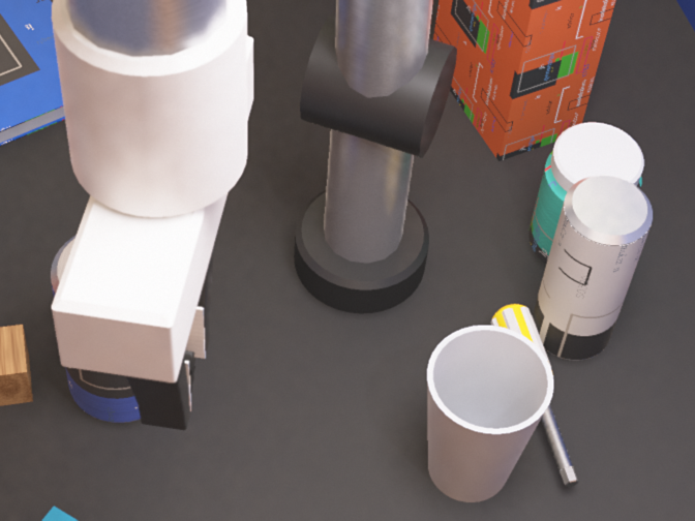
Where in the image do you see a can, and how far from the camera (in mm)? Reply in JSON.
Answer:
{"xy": [591, 265], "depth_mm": 905}

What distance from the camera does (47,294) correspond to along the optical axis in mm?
999

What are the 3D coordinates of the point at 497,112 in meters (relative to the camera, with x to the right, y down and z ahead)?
(0.105, -0.104, 1.062)

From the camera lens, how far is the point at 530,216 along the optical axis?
1.06m

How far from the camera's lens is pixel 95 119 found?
1.601 ft

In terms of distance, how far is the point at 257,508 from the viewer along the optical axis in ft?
3.01

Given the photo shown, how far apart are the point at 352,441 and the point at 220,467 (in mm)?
83

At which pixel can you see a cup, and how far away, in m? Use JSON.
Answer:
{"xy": [483, 396], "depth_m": 0.924}

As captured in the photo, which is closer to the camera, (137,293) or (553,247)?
(137,293)

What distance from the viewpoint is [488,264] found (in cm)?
103.5

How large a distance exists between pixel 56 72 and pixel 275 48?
16.3 centimetres

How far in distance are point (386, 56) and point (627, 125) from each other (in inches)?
13.69

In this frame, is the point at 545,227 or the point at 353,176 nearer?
the point at 353,176

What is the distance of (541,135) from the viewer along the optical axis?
108.8 centimetres

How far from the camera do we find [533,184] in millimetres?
1078

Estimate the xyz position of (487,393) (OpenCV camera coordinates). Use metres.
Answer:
(0.085, 0.080, 0.921)

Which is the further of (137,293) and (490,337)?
(490,337)

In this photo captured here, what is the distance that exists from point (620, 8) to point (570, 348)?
33.8cm

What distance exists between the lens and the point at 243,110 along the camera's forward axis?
51.2cm
